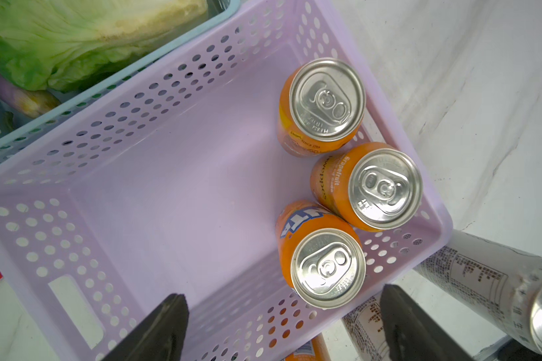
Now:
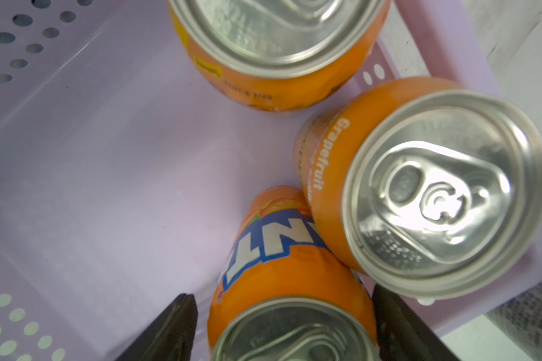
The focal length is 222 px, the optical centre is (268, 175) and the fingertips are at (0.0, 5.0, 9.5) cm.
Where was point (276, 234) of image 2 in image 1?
[310, 211]
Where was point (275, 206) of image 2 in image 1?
[305, 205]
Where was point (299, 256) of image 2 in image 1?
[327, 216]
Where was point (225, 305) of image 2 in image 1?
[294, 237]
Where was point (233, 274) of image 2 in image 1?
[296, 226]
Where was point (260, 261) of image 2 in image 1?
[310, 218]
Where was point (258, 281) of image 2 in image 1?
[307, 224]
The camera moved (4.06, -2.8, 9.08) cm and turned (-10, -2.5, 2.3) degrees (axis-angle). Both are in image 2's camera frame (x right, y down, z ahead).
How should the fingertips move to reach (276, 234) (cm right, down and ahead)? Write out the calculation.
In image 1: (310, 211)
Lens distortion: small
Corrected for the turn = (310, 211) rotated by (10, 2.5, -2.3) degrees = (320, 170)
Parallax in y = 170 - 234 = -64 px
Pixels from centre = 170 - 175 = -5 px
Depth = (focal length * move down - pixels from centre * move ahead) / parallax = (222 * (-2.8) - (-5) * 9.08) / (-64) = (-621.6 - (-45.4)) / (-64) = -576.2 / (-64) = 9.0 cm
Right of the camera ≈ 0.4 cm
Down from the camera ≈ 2.2 cm
Offset = (right, down, depth) - fingertips = (0.4, 2.2, 9.0) - (0.0, 5.0, 9.5) = (0.4, -2.8, -0.5) cm
Between the fingers? no
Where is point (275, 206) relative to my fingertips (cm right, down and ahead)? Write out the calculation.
In image 1: (305, 205)
Lens distortion: small
Corrected for the turn = (305, 205) rotated by (10, 2.5, -2.3) degrees = (315, 164)
Parallax in y = 164 - 206 = -42 px
Pixels from centre = 164 - 175 = -11 px
Depth = (focal length * move down - pixels from centre * move ahead) / parallax = (222 * (-2.8) - (-11) * 9.08) / (-42) = (-621.6 - (-99.88)) / (-42) = -521.72 / (-42) = 12.4 cm
Right of the camera = (x - centre x) * depth / focal length = (275 - 268) * 12.4 / 222 = 0.4 cm
Down from the camera = (y - centre y) * depth / focal length = (206 - 175) * 12.4 / 222 = 1.7 cm
Offset = (right, down, depth) - fingertips = (0.4, 1.7, 12.4) - (0.0, 5.0, 9.5) = (0.4, -3.3, 2.9) cm
Between the fingers? no
